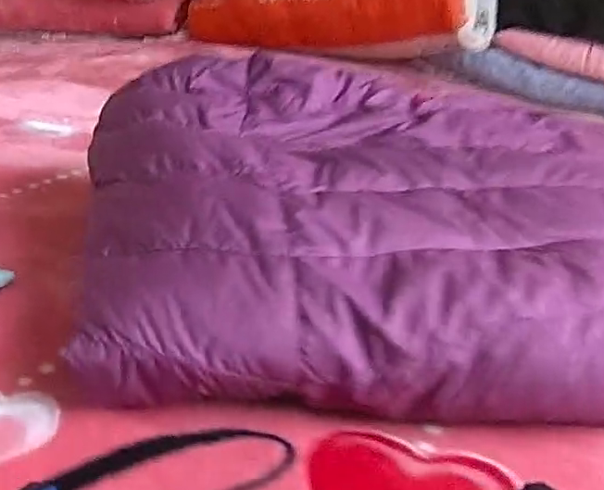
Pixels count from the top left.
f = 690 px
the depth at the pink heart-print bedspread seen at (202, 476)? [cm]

23.8 cm

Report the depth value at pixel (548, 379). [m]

0.271 m

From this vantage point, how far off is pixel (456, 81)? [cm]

121.6 cm

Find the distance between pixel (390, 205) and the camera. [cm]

32.6 cm

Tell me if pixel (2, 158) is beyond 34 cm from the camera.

yes

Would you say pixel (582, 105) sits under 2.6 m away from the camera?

yes

